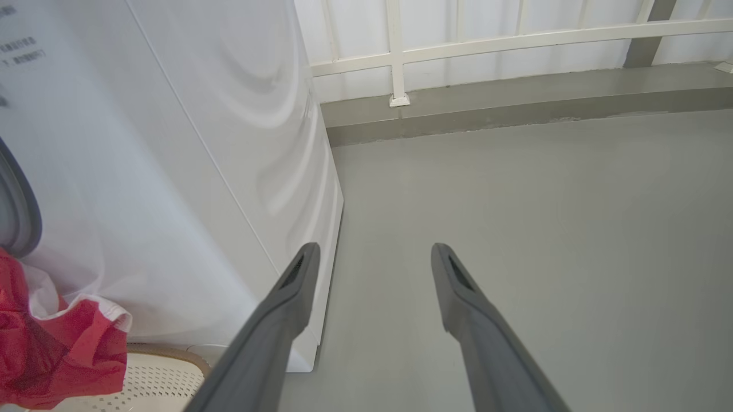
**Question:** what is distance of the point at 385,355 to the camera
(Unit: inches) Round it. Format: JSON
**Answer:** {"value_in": 17}

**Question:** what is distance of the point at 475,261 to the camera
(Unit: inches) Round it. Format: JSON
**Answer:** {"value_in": 21}

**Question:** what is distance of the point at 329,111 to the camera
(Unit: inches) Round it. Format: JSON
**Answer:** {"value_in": 41}

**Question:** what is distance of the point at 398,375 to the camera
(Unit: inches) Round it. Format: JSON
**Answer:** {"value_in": 16}

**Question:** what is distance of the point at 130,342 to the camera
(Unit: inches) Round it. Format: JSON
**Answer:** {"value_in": 15}

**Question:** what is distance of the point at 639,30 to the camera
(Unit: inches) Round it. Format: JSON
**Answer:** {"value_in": 32}

